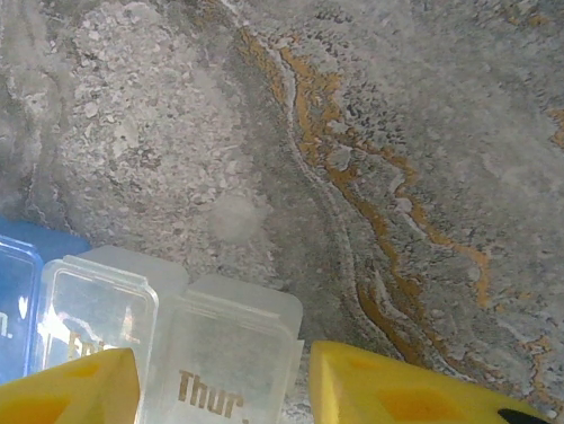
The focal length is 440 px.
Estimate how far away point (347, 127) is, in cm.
9.8
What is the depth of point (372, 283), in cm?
10.0
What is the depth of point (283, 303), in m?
0.097
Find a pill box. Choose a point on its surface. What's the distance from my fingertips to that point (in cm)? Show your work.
Where the fingertips would meet: at (222, 365), depth ≈ 9.3 cm
Pill box: at (227, 351), depth ≈ 8.9 cm
Forward = object depth - fingertip depth = 8.9 - 9.3 = -0.4 cm
Right of the fingertips ≈ 0.1 cm
Down from the fingertips ≈ -0.5 cm
Distance = √(forward² + right² + down²) = √((-0.4)² + 0.1² + (-0.5)²) = 0.6 cm
